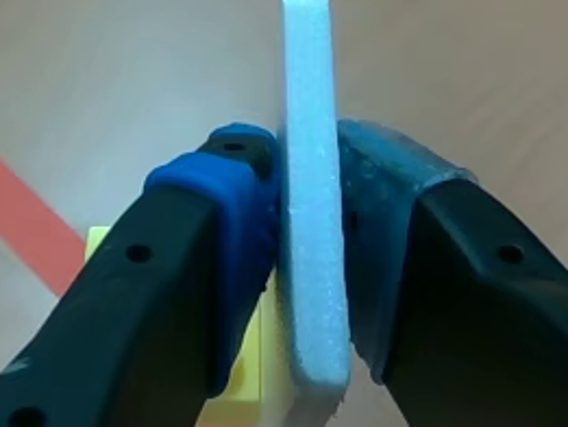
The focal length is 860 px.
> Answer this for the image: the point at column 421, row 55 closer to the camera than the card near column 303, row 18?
no
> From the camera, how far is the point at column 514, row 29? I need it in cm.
33 centimetres
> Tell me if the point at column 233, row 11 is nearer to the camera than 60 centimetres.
yes
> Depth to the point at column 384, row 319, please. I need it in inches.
5 inches
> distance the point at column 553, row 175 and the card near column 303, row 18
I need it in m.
0.20 metres
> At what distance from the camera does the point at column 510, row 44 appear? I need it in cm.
33 centimetres
